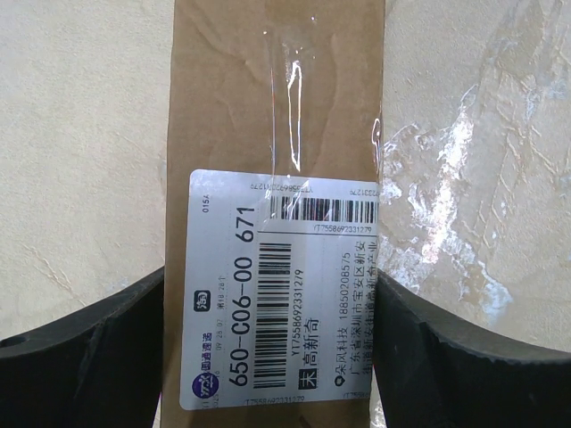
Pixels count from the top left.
Say the depth of the spot at pixel [23, 79]. [centimeters]
=> The camera is 21.0 centimetres from the spot at pixel [23, 79].
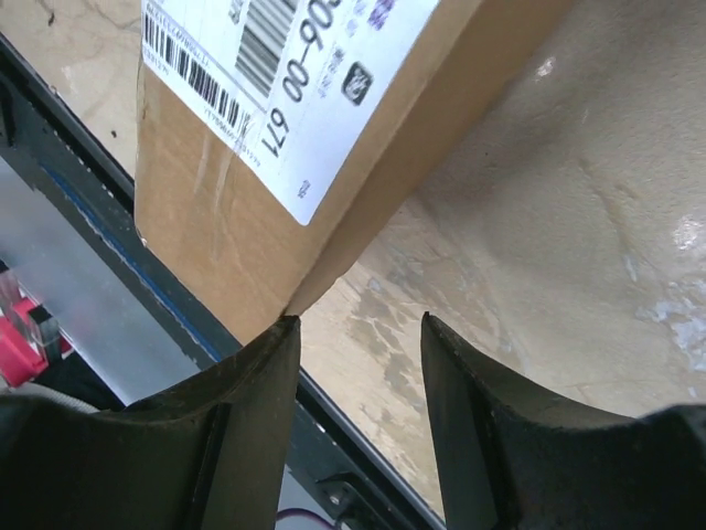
Say the depth of the spot at pixel [436, 265]. [centimeters]
=> The camera is 18.8 centimetres from the spot at pixel [436, 265].
